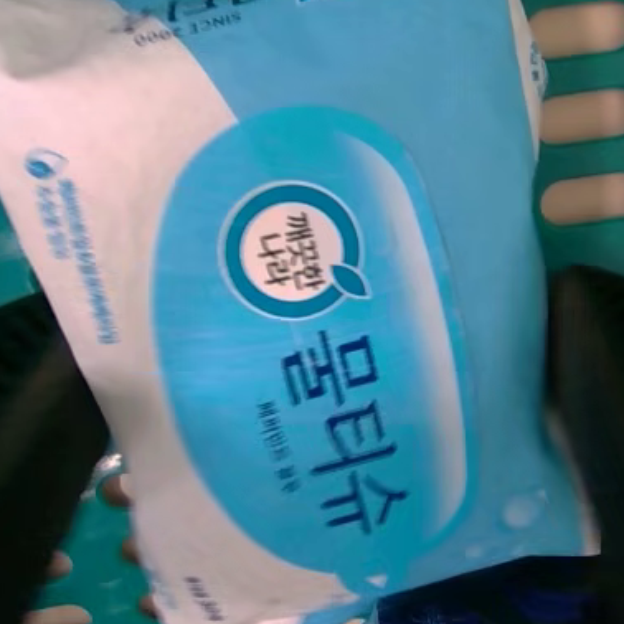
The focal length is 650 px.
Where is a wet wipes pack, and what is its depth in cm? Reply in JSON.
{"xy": [256, 147], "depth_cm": 8.9}
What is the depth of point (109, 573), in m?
0.160
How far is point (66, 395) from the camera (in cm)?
8.9
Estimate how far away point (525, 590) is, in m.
0.126
